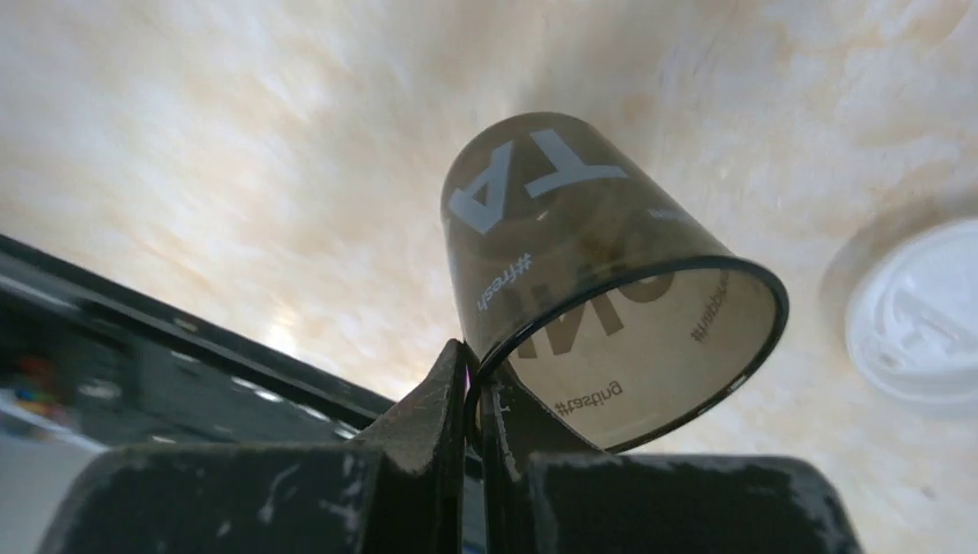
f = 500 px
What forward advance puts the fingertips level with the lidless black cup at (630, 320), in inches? 0.8 in
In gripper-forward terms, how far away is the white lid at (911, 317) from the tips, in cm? 5.5 cm
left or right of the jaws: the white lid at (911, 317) right
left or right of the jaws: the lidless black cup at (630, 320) right
